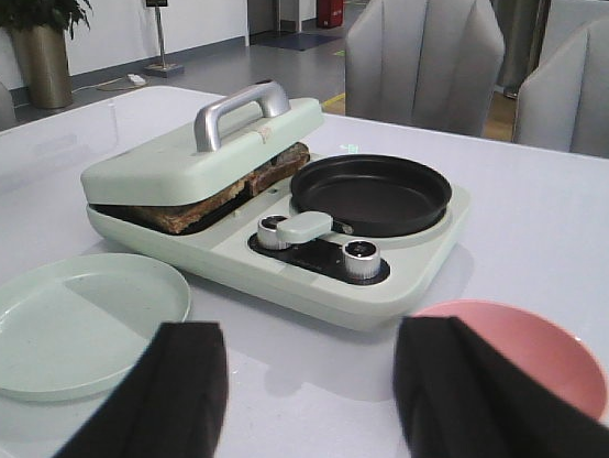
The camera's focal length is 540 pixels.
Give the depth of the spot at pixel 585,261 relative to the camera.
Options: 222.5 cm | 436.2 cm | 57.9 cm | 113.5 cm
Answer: 57.9 cm
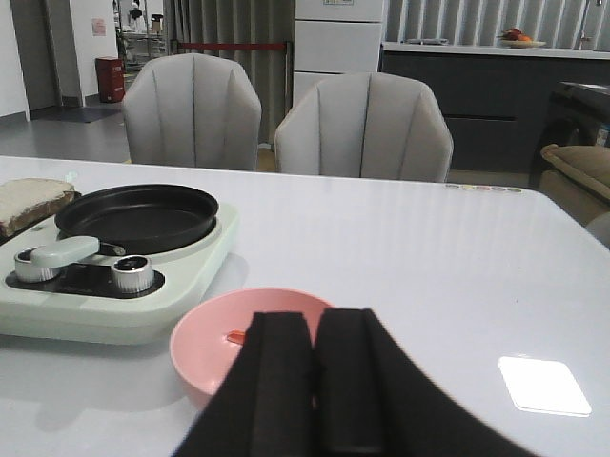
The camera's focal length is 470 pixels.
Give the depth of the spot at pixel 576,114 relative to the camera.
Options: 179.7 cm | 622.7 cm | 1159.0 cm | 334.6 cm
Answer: 179.7 cm
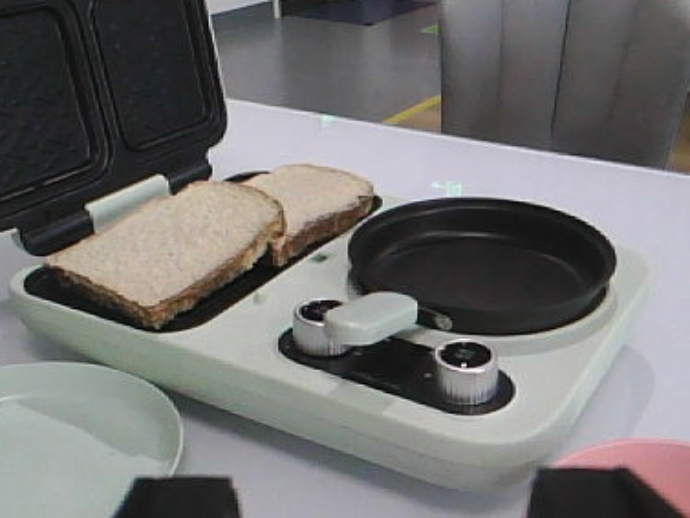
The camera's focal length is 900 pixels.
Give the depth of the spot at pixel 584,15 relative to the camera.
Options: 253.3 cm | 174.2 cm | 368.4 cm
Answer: 174.2 cm
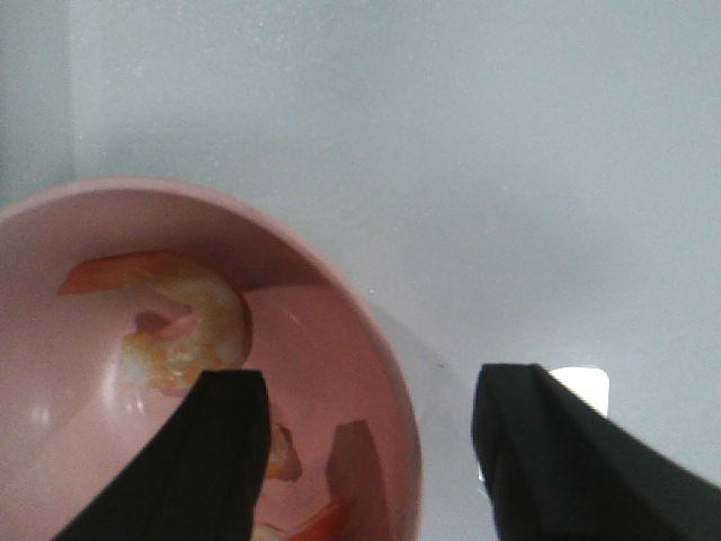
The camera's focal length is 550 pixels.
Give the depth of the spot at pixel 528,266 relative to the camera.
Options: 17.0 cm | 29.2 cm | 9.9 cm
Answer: 17.0 cm
